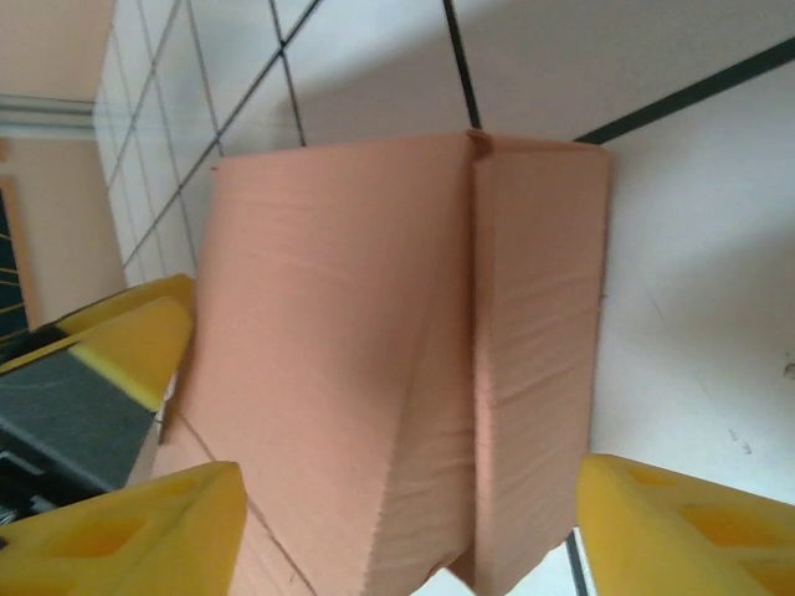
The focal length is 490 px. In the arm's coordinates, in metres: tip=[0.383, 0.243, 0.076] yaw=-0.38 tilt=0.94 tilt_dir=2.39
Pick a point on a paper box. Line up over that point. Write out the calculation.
Paper box: at (390, 371)
Where the gripper would land: (464, 460)
Gap right in the picture: about -0.009 m
Gap up in the picture: about 0.019 m
Picture right, in the arm's axes = (cos(yaw), sin(yaw)) = (cos(-0.38), sin(-0.38)) = (0.929, -0.371)
Picture up, in the arm's axes = (-sin(yaw), cos(yaw)) = (0.371, 0.929)
Move = gap right * picture right + gap up * picture up = -0.009 * (0.929, -0.371) + 0.019 * (0.371, 0.929) = (-0.001, 0.021) m
Goal = tip + move = (0.383, 0.243) + (-0.001, 0.021) = (0.382, 0.264) m
Length of the move = sqrt((-0.001)^2 + 0.021^2) = 0.021 m
Lined up already (within 0.02 m)? 0.021 >= 0.02, so no
